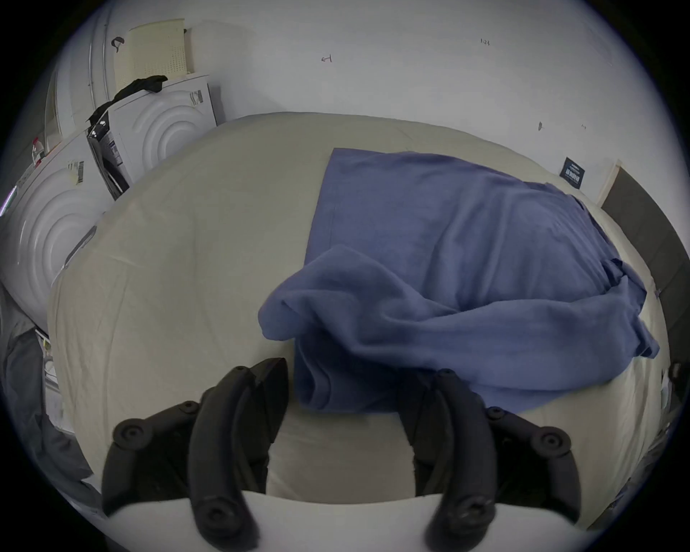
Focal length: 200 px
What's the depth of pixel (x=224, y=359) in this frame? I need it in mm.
110 millimeters.

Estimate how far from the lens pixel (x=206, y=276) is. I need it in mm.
149 millimeters.

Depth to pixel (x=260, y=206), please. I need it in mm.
207 millimeters.

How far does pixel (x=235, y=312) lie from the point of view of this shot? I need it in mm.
131 millimeters.

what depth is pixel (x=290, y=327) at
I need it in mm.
122 millimeters.

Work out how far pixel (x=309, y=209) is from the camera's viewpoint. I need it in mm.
201 millimeters.

